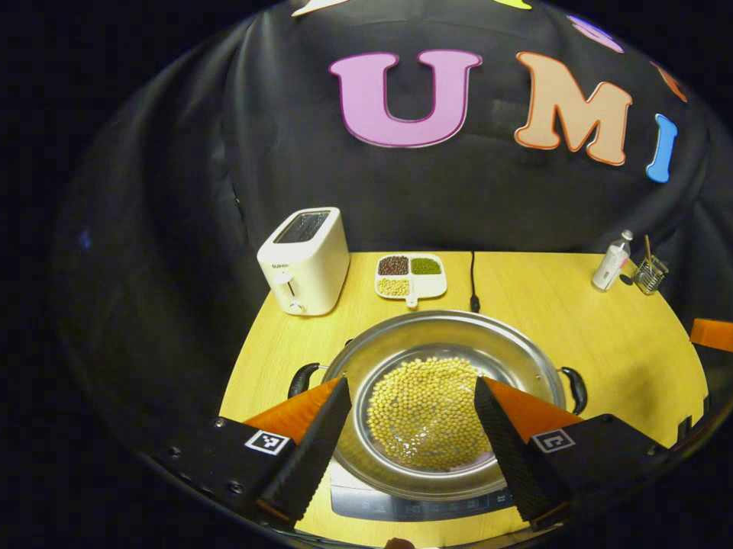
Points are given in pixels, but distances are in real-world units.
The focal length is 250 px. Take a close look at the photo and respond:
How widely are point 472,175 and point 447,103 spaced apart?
223 millimetres

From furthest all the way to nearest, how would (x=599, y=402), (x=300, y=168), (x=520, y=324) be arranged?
1. (x=300, y=168)
2. (x=520, y=324)
3. (x=599, y=402)

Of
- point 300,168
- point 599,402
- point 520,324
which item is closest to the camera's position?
point 599,402

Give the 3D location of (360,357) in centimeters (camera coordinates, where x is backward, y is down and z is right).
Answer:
(-29.2, 11.8, -1.1)

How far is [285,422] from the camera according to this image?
0.08 metres

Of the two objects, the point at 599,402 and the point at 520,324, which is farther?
the point at 520,324

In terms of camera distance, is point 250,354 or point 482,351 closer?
point 482,351

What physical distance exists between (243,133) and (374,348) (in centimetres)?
70.3

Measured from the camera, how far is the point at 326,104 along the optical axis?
1.505 ft

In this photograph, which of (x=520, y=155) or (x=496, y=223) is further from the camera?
(x=496, y=223)

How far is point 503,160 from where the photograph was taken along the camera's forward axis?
0.47 m

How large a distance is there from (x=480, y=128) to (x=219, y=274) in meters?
0.77

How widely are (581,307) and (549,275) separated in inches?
5.37

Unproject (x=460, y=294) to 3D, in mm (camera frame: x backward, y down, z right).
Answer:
(-493, 50, 199)

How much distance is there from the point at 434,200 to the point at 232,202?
561 millimetres

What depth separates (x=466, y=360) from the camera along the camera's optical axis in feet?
1.01

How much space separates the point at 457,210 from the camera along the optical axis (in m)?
0.60

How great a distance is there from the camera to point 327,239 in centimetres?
45.1

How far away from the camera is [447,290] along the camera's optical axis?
512 mm

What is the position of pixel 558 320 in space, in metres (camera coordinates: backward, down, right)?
(-0.374, 0.108, 0.384)

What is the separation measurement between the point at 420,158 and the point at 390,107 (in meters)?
0.16

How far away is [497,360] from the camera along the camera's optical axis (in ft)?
0.95

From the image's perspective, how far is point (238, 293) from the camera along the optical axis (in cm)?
65.3
